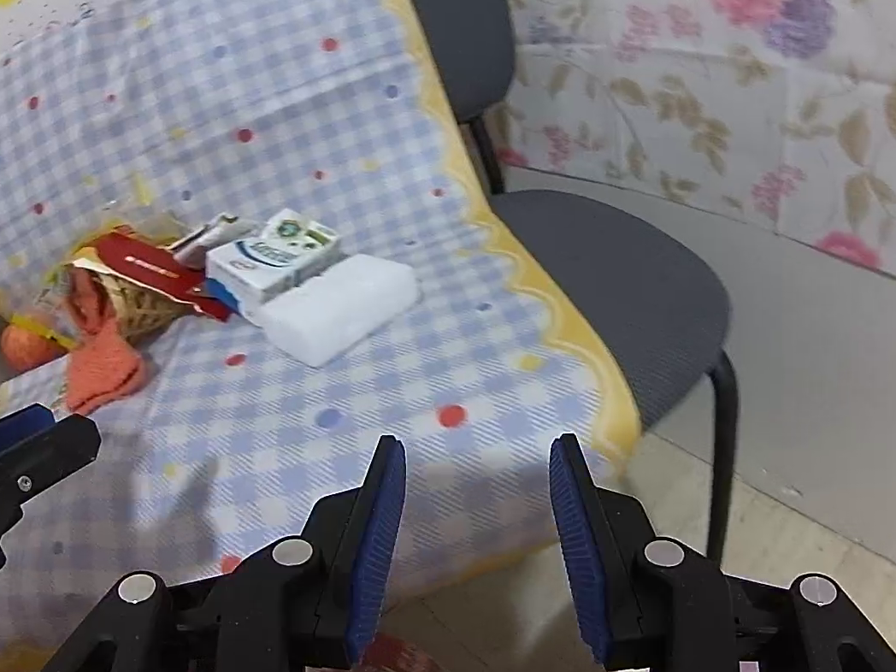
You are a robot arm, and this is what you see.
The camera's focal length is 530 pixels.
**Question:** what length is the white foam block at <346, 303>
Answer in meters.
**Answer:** approx. 0.108 m

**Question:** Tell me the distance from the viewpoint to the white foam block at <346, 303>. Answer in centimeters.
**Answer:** approx. 35.3 cm

